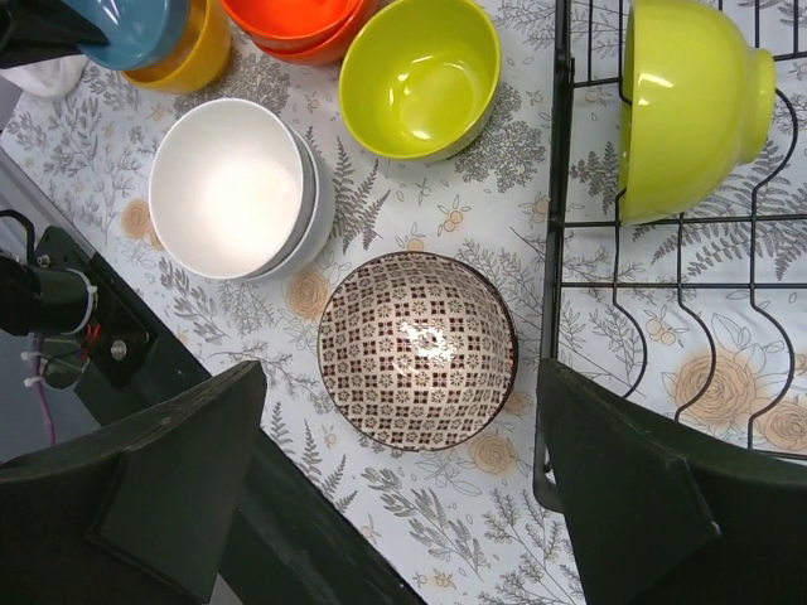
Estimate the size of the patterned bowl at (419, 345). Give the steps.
Real span ≈ 11.4 cm
Opposite edges: (418, 252), (418, 449)
Span in the image = 449 - 252 = 197 px
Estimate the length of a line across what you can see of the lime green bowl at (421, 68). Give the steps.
Real span ≈ 10.8 cm
Opposite edges: (339, 80), (497, 80)
Span in the image = 497 - 339 = 158 px
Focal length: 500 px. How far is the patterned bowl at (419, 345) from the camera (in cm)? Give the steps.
Depth = focal length × real span / span in the image = 500 × 11.4 / 197 = 28.9 cm
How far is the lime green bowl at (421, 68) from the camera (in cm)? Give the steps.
Depth = focal length × real span / span in the image = 500 × 10.8 / 158 = 34.2 cm
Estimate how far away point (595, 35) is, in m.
0.329
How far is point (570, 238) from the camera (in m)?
0.326
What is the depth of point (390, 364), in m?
0.296
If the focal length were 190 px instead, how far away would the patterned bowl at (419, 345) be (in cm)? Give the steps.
Depth = focal length × real span / span in the image = 190 × 11.4 / 197 = 11.0 cm
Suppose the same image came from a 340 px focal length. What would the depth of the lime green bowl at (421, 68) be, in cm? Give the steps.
Depth = focal length × real span / span in the image = 340 × 10.8 / 158 = 23.2 cm
